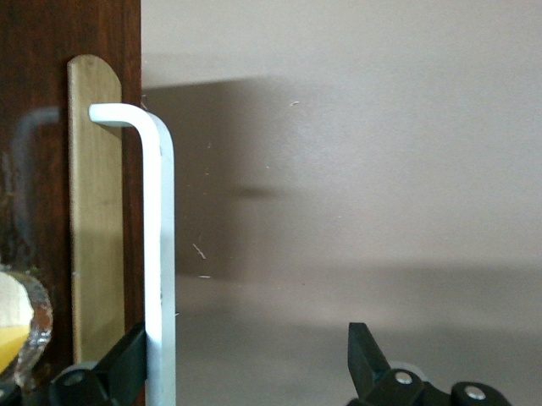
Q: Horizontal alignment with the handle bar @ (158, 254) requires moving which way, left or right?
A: left
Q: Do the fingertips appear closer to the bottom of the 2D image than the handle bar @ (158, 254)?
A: yes
